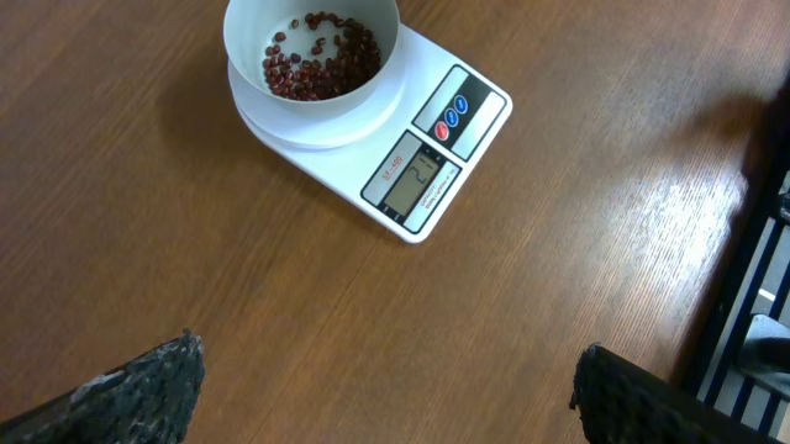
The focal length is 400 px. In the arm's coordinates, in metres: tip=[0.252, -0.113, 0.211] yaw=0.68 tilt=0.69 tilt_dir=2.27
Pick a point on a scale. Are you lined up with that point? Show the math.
Scale: pixel (393, 154)
Where the gripper would land if it went straight down: (398, 331)
Gap right in the picture ≈ -0.004 m
Gap up in the picture ≈ 0.136 m
Picture right, in the arm's axes = (cos(yaw), sin(yaw)) = (cos(0.68), sin(0.68)) = (0.778, 0.629)
Picture up, in the arm's axes = (-sin(yaw), cos(yaw)) = (-0.629, 0.778)
Move = gap right × picture right + gap up × picture up = -0.004 × (0.778, 0.629) + 0.136 × (-0.629, 0.778) = (-0.089, 0.103) m
Target = tip + move = (0.252, -0.113) + (-0.089, 0.103) = (0.163, -0.010) m
Length of the move = √((-0.089)² + 0.103²) = 0.136 m
Lined up (within 0.02 m)? 0.136 ≥ 0.02, so no
